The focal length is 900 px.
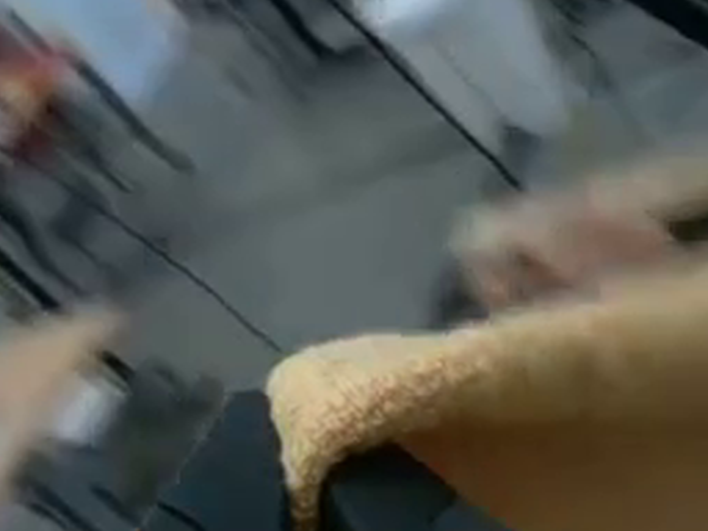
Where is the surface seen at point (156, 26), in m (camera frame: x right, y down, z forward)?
(-0.957, -1.154, 4.237)

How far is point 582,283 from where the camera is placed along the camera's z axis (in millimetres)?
735

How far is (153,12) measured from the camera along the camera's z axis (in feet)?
13.873

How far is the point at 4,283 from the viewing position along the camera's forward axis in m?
2.882

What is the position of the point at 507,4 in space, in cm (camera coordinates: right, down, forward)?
(38.8, -68.7, 247.9)

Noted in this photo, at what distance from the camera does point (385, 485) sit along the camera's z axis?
80 millimetres

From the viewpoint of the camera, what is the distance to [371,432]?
0.093 meters

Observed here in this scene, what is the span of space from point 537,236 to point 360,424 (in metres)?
0.707

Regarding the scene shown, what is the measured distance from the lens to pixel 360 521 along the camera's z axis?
0.073m

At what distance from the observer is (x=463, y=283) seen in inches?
34.89

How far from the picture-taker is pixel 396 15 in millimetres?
2604

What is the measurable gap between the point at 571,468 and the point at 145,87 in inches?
169.70
